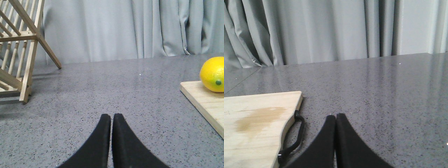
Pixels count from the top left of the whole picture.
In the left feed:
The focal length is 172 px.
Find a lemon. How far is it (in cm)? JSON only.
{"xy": [213, 74], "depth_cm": 30.0}
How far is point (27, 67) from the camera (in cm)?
41.8
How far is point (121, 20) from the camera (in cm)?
65.7
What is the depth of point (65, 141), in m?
0.260
